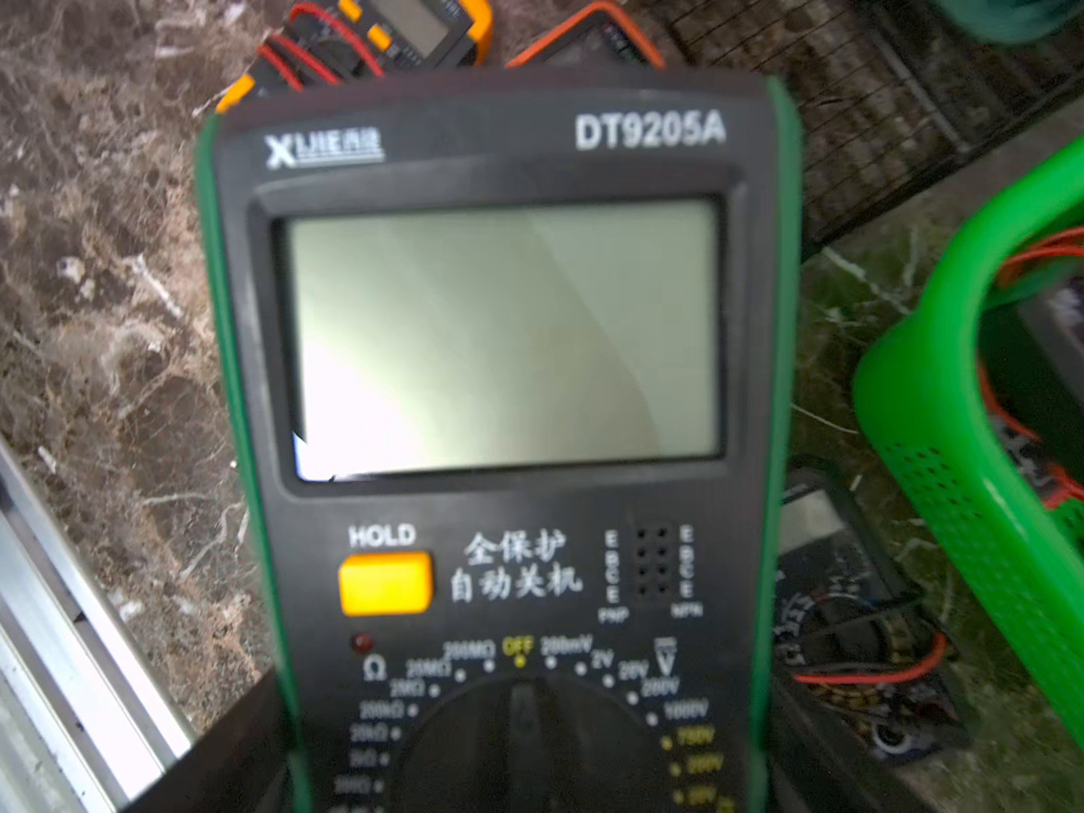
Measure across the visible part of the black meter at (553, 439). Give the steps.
True size ≈ 7.9 cm
Opposite edges: (236, 439), (786, 439)
Apparent size = 786 - 236 = 550 px
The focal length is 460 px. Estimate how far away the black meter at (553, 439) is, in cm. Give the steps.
Depth = focal length * true size / apparent size = 460 * 7.9 / 550 = 6.6 cm
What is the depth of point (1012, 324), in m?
0.164
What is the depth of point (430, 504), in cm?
6.6
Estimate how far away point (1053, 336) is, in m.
0.156
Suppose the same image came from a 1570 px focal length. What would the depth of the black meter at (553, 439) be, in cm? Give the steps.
Depth = focal length * true size / apparent size = 1570 * 7.9 / 550 = 22.6 cm
